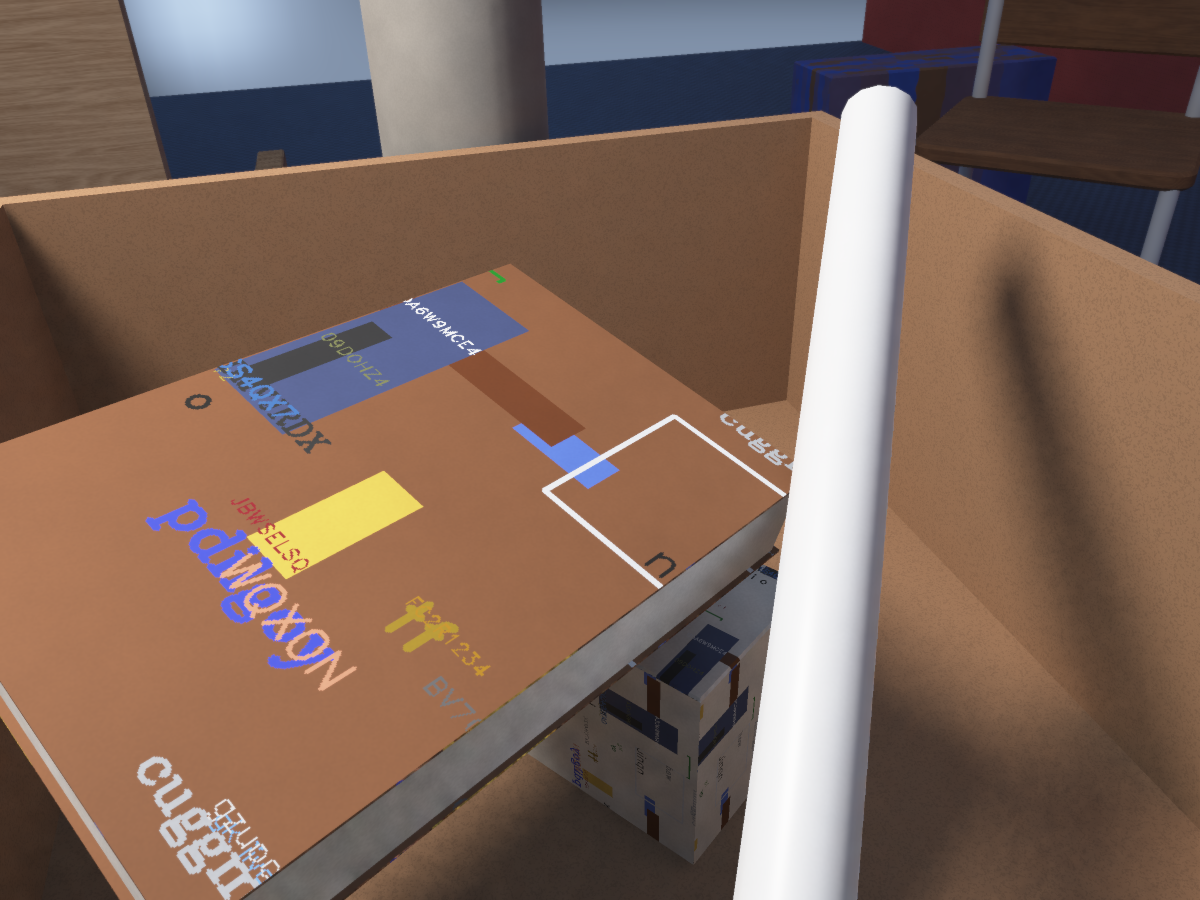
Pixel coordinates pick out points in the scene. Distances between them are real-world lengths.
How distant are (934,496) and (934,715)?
113 mm

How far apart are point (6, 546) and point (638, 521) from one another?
138 mm

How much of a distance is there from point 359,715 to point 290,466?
72 millimetres

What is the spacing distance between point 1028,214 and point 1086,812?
21.7 cm

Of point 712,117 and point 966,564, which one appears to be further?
point 712,117

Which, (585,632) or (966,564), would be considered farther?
(966,564)

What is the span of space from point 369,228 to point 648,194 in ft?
0.460

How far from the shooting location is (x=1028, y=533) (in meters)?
0.383

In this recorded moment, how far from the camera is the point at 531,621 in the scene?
0.681 ft

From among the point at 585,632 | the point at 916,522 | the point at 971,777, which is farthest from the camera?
the point at 916,522

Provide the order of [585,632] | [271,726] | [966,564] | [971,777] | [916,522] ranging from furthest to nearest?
[916,522], [966,564], [971,777], [585,632], [271,726]

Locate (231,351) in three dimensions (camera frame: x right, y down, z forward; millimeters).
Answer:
(-179, -48, 463)

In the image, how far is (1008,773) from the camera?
34.6 cm

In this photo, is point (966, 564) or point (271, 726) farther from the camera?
point (966, 564)

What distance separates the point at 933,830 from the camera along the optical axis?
32.7cm

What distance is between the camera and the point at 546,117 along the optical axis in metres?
0.492

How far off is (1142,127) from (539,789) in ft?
5.915

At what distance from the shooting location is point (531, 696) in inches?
8.05

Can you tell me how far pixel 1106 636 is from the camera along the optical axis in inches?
13.82

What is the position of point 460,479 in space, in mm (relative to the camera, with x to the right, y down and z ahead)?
(-35, 7, 236)

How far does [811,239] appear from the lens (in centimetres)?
51.3

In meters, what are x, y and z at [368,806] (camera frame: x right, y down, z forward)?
(-0.042, 0.064, 0.171)

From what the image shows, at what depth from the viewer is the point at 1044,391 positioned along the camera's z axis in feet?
1.179
